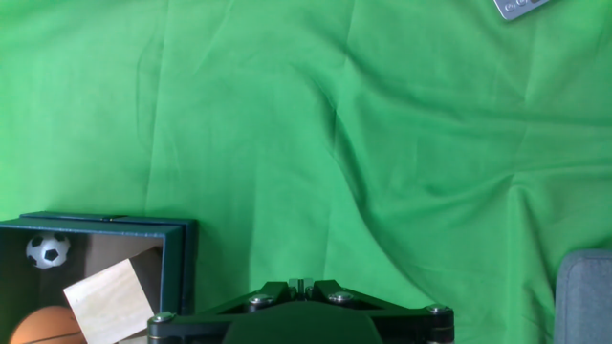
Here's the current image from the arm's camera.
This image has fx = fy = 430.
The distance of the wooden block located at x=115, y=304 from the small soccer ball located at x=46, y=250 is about 8.8 cm.
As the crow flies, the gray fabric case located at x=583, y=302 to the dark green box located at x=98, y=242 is 44.8 cm.
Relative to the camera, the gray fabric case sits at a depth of 38.1 cm.
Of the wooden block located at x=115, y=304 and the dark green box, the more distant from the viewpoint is the dark green box.
